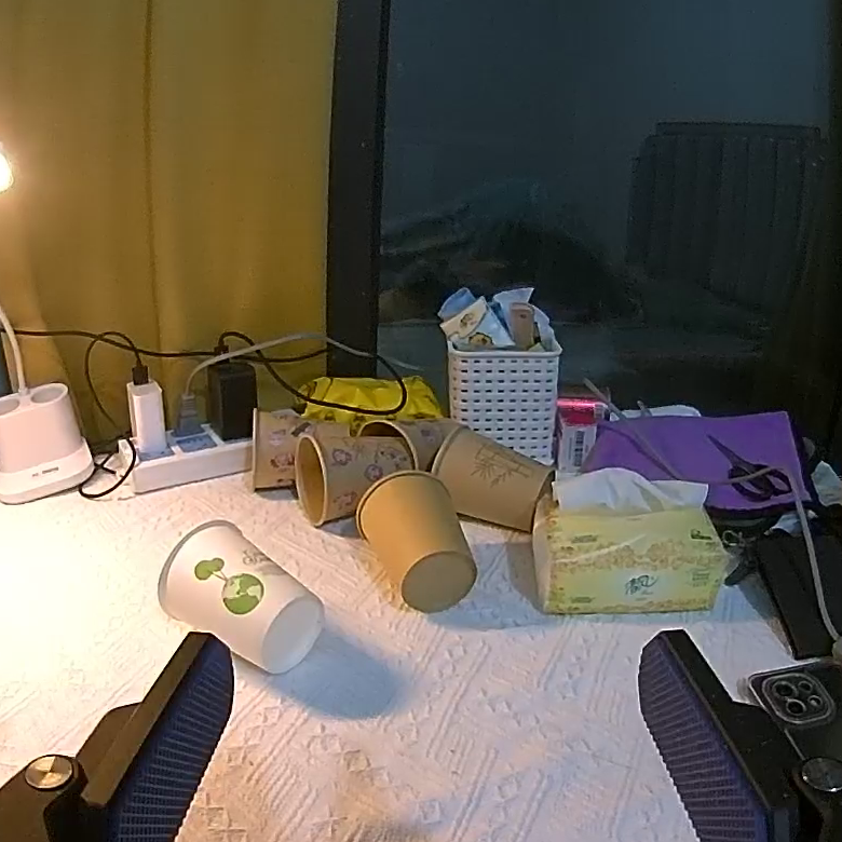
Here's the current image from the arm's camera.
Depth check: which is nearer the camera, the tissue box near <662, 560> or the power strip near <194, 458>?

the tissue box

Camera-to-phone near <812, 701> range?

32.3 cm

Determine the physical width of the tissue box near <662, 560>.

6.5 cm

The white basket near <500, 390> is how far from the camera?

59.6 cm

